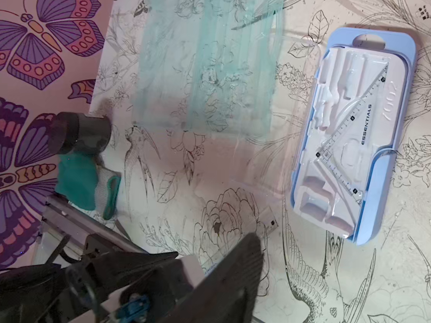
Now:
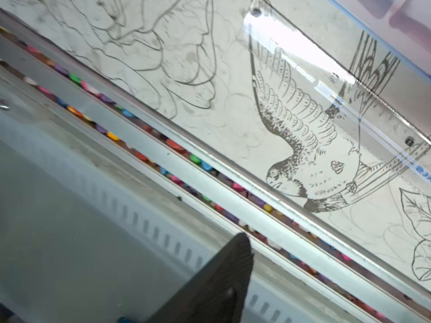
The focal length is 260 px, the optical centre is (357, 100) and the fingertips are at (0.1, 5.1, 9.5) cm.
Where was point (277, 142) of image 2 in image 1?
[301, 305]
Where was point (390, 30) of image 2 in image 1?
[326, 224]
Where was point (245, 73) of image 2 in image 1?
[282, 265]
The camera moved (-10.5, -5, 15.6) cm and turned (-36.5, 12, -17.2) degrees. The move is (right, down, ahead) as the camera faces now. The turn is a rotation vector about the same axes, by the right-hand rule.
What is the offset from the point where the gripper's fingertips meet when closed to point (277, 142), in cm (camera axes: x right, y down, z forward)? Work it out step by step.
In image 1: (301, 305)
Lens distortion: small, but non-square pixels can throw off triangulation
Depth by eye ≈ 16.0 cm
Right of the camera ≈ -4.9 cm
Down from the camera ≈ 2.4 cm
Offset = (right, down, depth) - fingertips = (-4.9, 2.4, 16.0) - (0.1, 5.1, 9.5) = (-5.0, -2.7, 6.5) cm
Would closing now pinch that exact spot? no
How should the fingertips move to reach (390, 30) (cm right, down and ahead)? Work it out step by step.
In image 1: (326, 224)
Lens distortion: small
Without the rotation = (326, 224) rotated by (36.5, -12, 17.2) degrees = (262, 30)
Disparity in x = 262 - 390 = -128 px
Pixels from centre = 262 - 357 = -95 px
Depth = (focal length * move right - pixels from centre * move ahead) / disparity = (260 * (-10.5) - (-95) * 15.6) / (-128) = (-2730 - (-1482)) / (-128) = -1248 / (-128) = 9.8 cm
Right of the camera = (x - centre x) * depth / focal length = (390 - 357) * 9.8 / 260 = 1.2 cm
Down from the camera = (y - centre y) * depth / focal length = (30 - 100) * 9.8 / 260 = -2.6 cm
Offset = (right, down, depth) - fingertips = (1.2, -2.6, 9.8) - (0.1, 5.1, 9.5) = (1.1, -7.7, 0.3) cm
Would closing now pinch that exact spot? no
